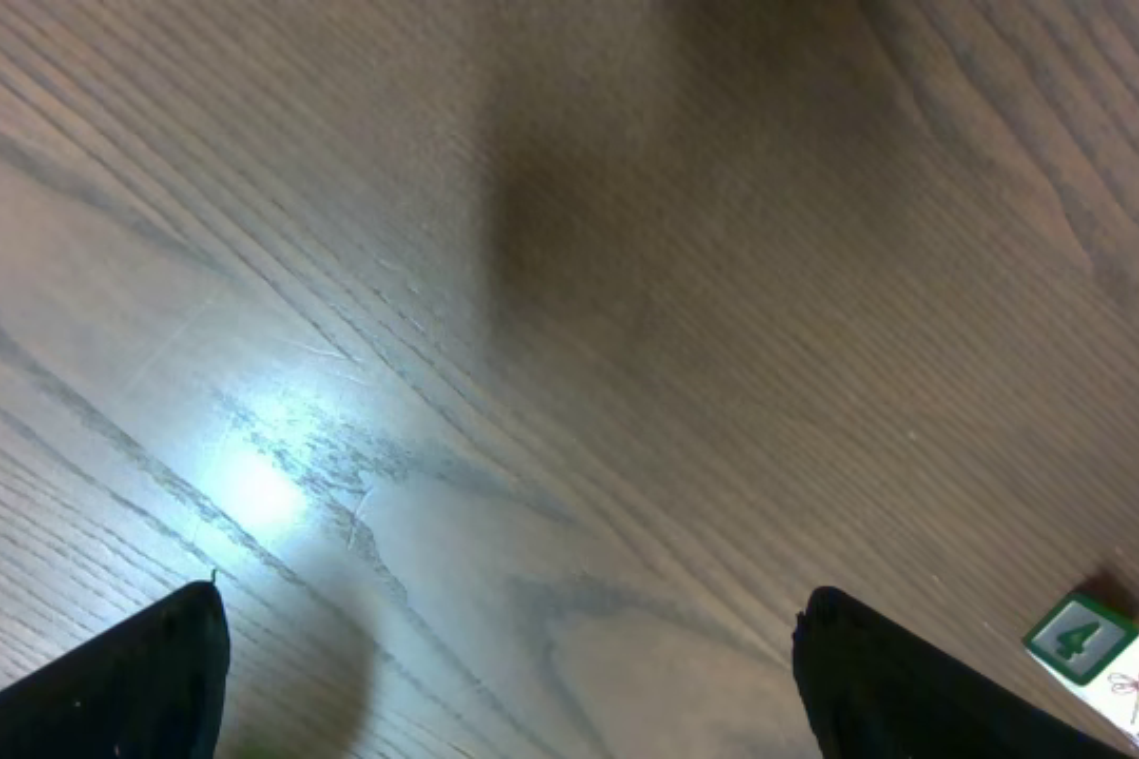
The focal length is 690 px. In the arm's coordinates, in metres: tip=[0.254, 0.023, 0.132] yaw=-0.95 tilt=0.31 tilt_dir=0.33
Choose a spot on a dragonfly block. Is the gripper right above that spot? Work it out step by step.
Dragonfly block: at (1095, 652)
Spot straight below the gripper: (472, 412)
Gap right in the image: about 0.223 m
Gap up in the image: about -0.085 m
Image right, in the arm's axes = (cos(yaw), sin(yaw)) = (cos(-0.95), sin(-0.95)) = (0.582, -0.813)
Image up, in the arm's axes = (-sin(yaw), cos(yaw)) = (0.813, 0.582)
Move = gap right * image right + gap up * image up = 0.223 * (0.582, -0.813) + (-0.085) * (0.813, 0.582) = (0.061, -0.231) m
New position = tip + move = (0.254, 0.023) + (0.061, -0.231) = (0.315, -0.208) m
Distance to move = sqrt(0.061^2 + (-0.231)^2) = 0.239 m
Lined up (within 0.02 m)? 0.239 >= 0.02, so no
